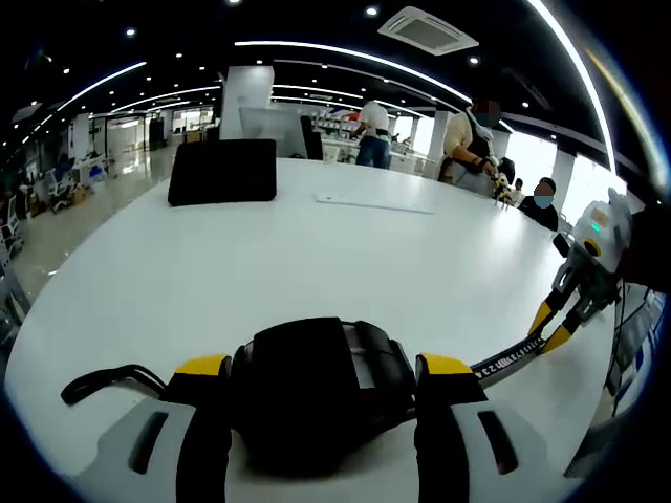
Quick one: depth of the surface at (427, 148)?
Answer:
538.0 centimetres
Say whether the surface at (288, 267) sits closer to the lens than the surface at (486, 153) does. (yes/no)
Answer:
yes
Let me know the depth of the surface at (235, 103).
Answer:
344.8 centimetres
